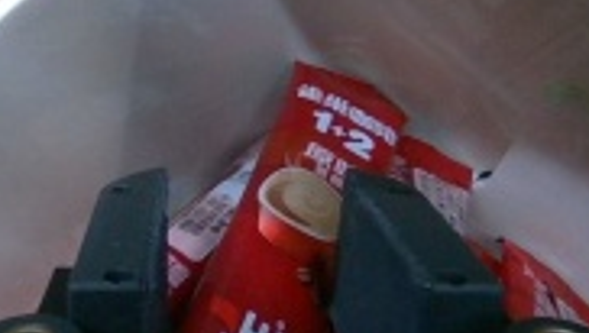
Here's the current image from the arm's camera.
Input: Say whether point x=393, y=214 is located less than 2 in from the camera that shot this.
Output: No
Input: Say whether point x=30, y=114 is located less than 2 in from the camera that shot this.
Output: No
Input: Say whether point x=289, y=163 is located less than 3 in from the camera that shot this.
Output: No
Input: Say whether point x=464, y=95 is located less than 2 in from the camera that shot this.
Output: No
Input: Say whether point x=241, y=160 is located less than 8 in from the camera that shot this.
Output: Yes
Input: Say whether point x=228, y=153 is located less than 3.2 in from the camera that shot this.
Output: No
